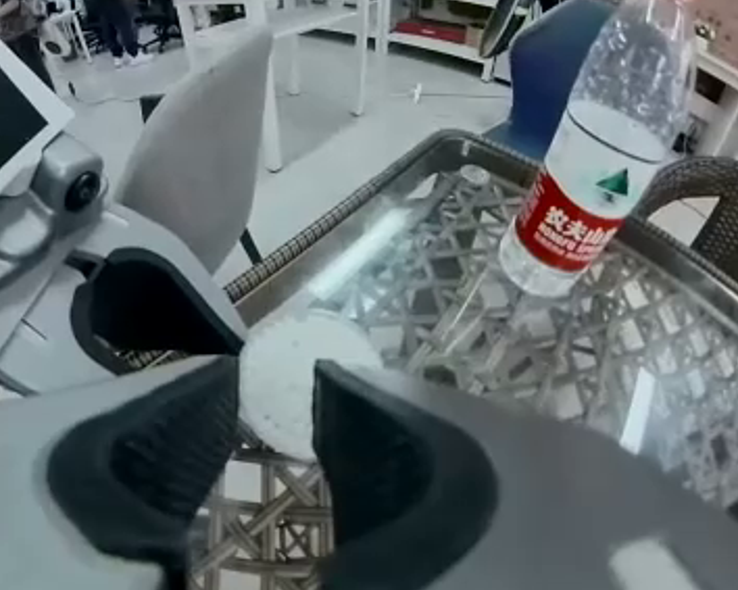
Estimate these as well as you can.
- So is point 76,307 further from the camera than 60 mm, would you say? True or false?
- True
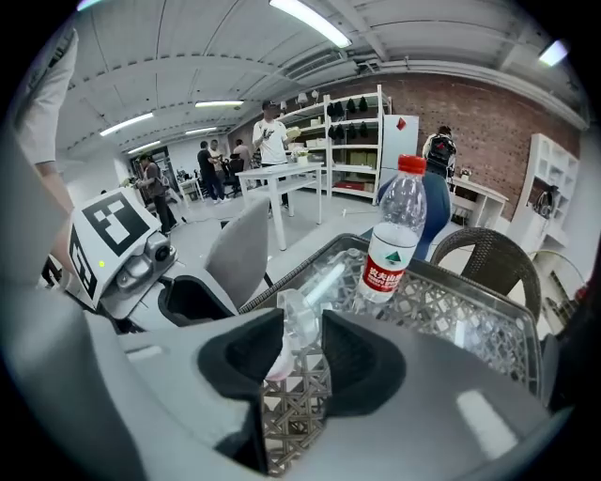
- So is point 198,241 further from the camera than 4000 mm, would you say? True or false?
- False
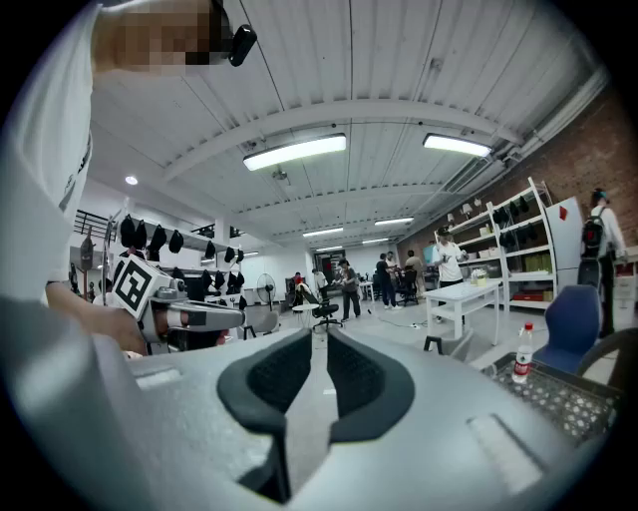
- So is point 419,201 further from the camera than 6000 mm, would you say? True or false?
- False
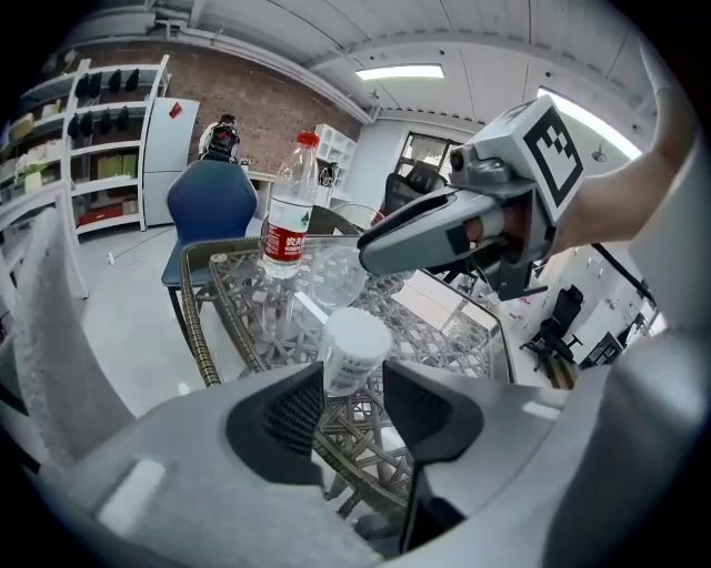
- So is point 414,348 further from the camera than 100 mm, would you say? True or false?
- True
